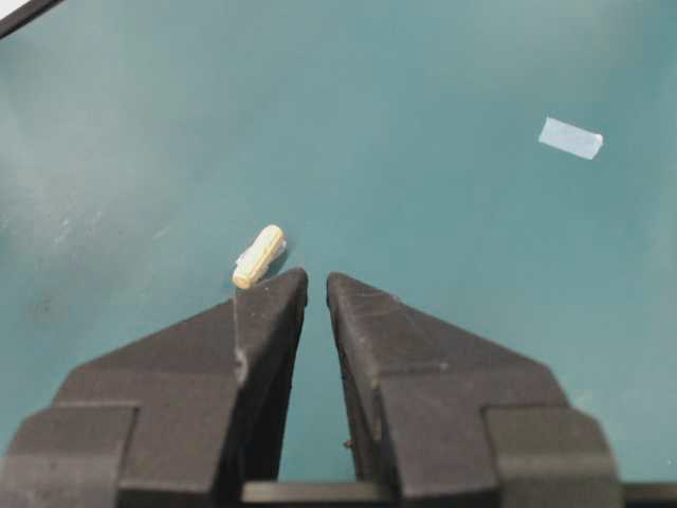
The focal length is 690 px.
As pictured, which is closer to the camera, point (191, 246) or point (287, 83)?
point (191, 246)

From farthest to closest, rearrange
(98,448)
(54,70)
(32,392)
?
(54,70) > (32,392) > (98,448)

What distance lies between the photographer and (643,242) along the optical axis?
279 millimetres

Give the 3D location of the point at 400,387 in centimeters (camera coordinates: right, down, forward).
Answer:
(0.8, 1.5, 8.5)

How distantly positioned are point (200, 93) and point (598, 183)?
17.1cm

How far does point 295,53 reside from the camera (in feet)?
0.995

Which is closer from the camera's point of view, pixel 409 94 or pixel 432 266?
pixel 432 266

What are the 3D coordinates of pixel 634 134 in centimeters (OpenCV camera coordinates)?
(13.9, -6.0, 31.8)

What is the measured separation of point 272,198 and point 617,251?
0.454 ft

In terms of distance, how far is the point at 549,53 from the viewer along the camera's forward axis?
34.2 cm

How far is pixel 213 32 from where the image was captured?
300 millimetres

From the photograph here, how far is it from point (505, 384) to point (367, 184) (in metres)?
0.188

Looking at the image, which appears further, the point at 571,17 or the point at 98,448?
the point at 571,17

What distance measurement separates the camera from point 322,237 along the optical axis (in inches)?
9.78

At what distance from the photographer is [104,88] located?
0.881 ft

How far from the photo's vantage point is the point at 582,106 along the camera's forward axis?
32.2 centimetres

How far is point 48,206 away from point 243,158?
72 millimetres

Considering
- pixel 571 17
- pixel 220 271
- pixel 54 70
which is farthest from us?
pixel 571 17

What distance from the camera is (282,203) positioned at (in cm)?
25.4

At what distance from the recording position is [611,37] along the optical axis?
361 mm

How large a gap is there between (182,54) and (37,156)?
0.078 m

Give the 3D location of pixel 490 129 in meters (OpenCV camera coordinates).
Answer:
(0.068, -0.059, 0.300)

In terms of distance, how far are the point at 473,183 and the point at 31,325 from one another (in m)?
0.172
